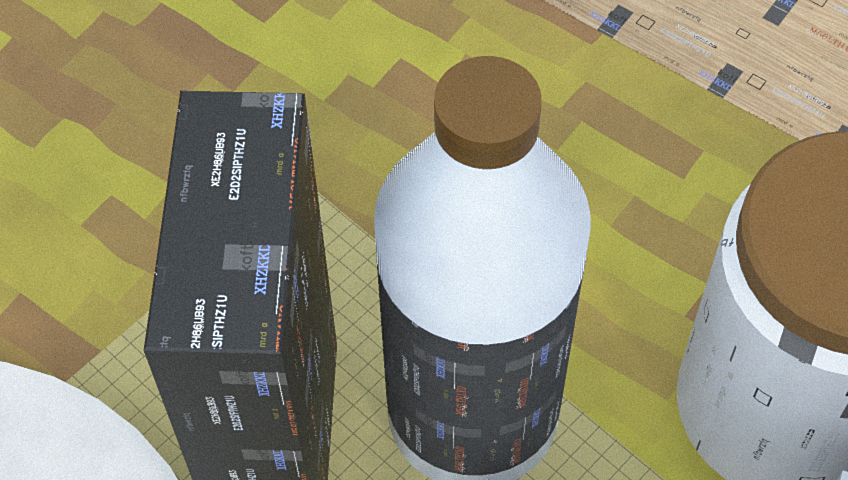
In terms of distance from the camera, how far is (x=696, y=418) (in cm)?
57.2

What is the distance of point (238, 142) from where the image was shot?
1.498ft

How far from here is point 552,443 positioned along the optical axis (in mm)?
594

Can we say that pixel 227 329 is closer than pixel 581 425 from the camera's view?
Yes

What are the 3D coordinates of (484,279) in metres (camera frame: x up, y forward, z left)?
(-0.012, 0.452, -0.018)

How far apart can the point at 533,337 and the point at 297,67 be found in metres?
0.253

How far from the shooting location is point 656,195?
65.3 centimetres

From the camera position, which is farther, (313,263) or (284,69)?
(284,69)

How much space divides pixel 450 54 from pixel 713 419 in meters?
0.224

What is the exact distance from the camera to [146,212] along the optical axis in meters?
0.651

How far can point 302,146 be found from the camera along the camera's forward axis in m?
0.464

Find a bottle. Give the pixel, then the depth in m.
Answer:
(479, 279), 0.452 m

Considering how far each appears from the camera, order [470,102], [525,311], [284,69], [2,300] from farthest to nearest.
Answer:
1. [284,69]
2. [2,300]
3. [525,311]
4. [470,102]

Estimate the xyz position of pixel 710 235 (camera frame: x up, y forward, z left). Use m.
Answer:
(0.002, 0.643, -0.122)

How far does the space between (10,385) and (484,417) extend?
0.641 ft

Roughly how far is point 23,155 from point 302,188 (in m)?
0.245

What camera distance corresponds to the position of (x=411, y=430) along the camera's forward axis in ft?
1.835

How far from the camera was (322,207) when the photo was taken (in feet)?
2.133
